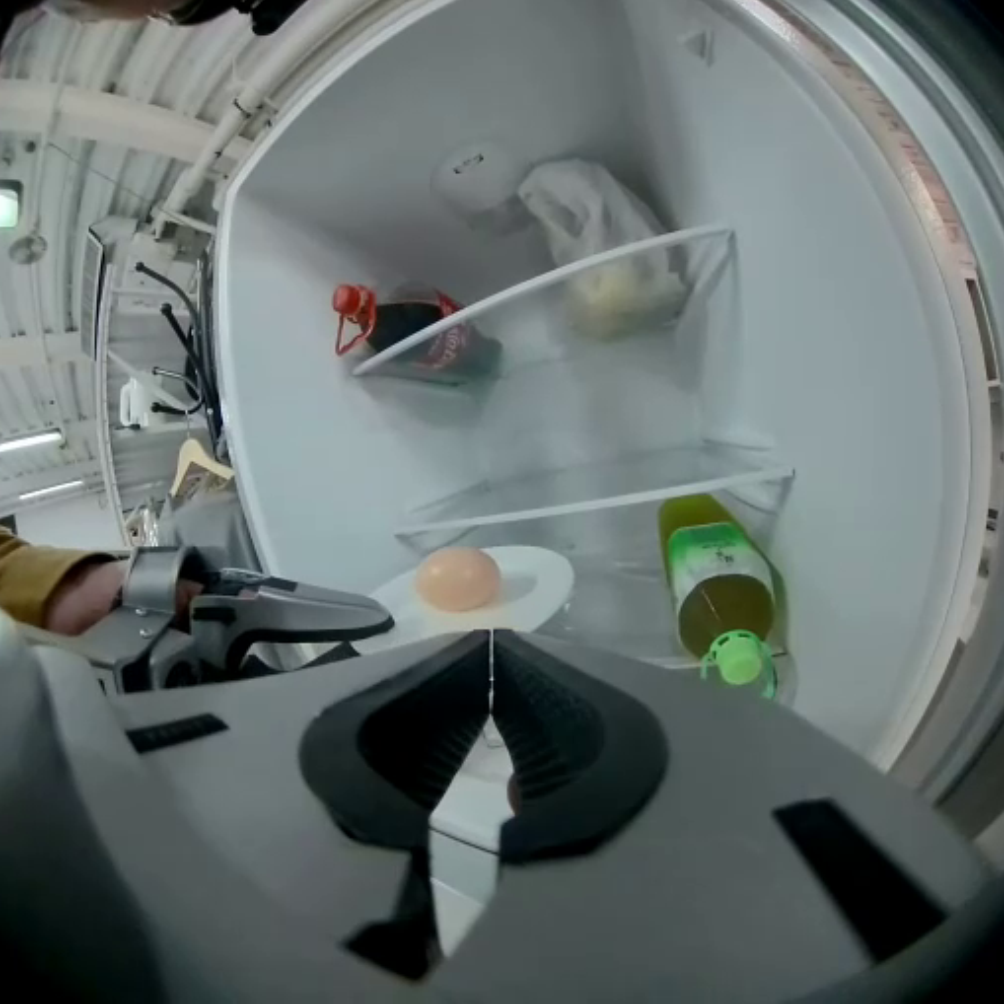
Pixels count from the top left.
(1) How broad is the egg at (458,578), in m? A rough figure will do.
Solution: 0.05 meters
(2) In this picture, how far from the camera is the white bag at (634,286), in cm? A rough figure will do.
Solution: 29 centimeters
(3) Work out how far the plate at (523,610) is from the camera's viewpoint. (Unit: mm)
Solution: 157 millimeters
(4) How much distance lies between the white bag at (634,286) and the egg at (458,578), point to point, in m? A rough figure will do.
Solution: 0.36 meters
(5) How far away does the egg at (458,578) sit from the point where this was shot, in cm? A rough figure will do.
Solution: 17 centimeters
